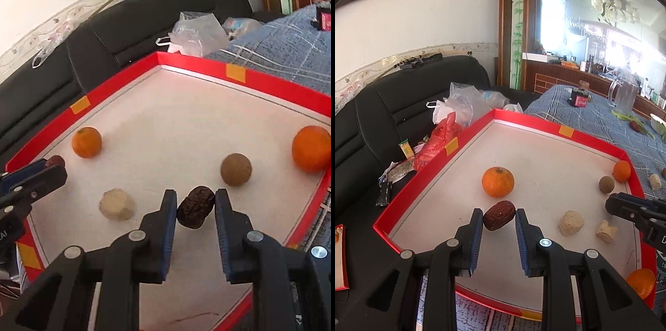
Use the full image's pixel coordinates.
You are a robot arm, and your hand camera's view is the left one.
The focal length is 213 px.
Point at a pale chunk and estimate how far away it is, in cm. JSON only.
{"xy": [117, 204], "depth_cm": 13.5}
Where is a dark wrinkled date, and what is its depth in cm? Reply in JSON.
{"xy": [195, 207], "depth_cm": 11.4}
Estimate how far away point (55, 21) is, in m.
0.81
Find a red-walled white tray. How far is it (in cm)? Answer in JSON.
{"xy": [266, 76], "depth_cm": 18.5}
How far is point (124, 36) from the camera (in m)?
0.84
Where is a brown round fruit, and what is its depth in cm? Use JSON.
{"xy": [236, 169], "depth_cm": 13.4}
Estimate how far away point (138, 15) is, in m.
0.84
